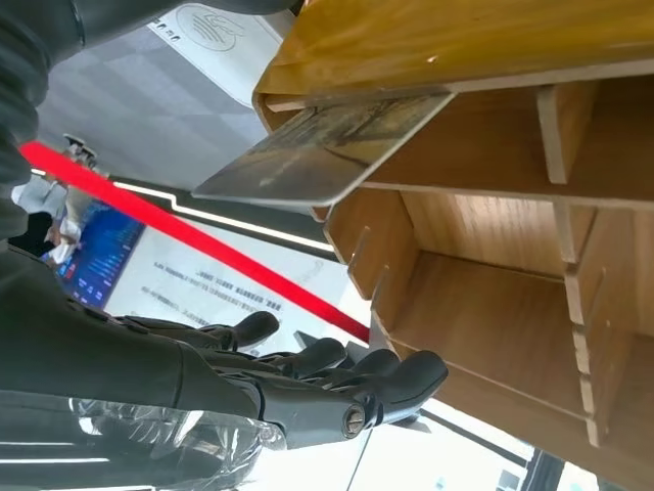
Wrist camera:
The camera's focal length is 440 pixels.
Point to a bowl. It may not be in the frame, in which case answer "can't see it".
can't see it

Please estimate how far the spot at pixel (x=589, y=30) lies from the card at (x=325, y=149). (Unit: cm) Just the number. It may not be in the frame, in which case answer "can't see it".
6

